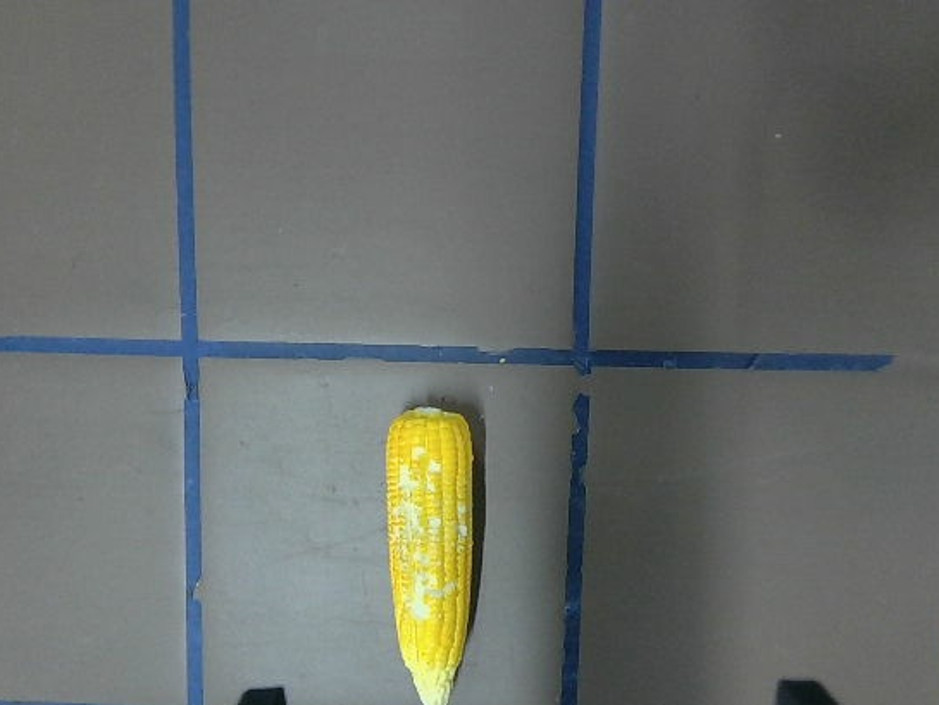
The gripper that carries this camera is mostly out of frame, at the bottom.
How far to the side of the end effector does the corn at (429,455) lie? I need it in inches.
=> 1.4 inches to the left
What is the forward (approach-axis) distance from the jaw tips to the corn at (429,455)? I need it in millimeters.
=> 340 millimeters
